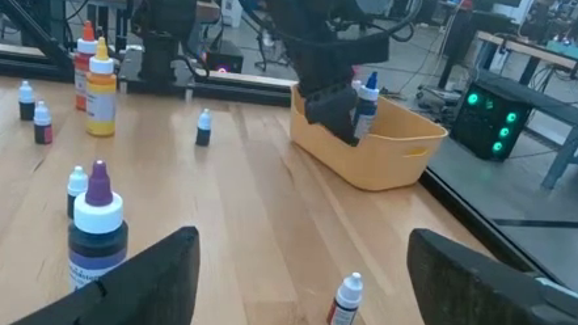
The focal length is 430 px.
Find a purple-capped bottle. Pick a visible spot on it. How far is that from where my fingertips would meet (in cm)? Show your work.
Where the fingertips would meet: pixel (302, 253), depth ≈ 10.9 cm
Purple-capped bottle: pixel (97, 237), depth ≈ 24.0 cm
Ahead = object depth - fingertip depth = 24.0 - 10.9 = 13.1 cm
Right of the fingertips ≈ -10.3 cm
Down from the fingertips ≈ 1.4 cm
Total distance = √(ahead² + right² + down²) = √(13.1² + (-10.3)² + 1.4²) = 16.7 cm
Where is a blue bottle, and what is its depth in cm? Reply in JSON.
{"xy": [368, 92], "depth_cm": 57.8}
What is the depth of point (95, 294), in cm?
7.0
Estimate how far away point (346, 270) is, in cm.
37.7
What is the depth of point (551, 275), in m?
0.40
